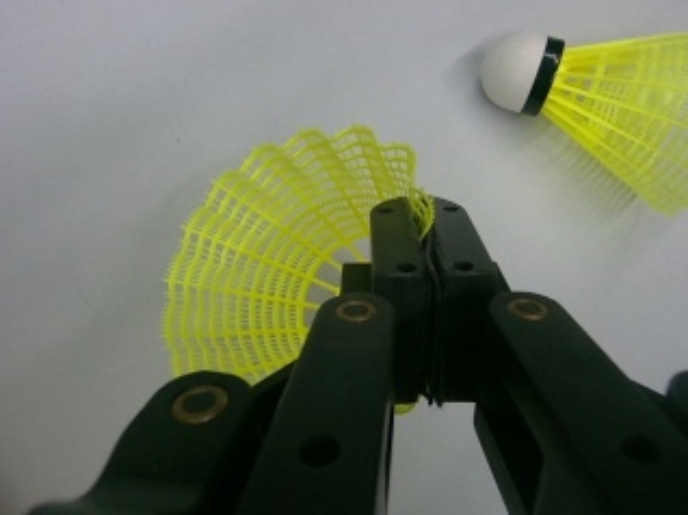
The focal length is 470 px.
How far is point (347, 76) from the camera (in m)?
0.17
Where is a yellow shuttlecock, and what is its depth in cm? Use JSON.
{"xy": [658, 98], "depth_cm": 14.8}
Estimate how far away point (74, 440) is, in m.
0.13
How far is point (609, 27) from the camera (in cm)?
19.6
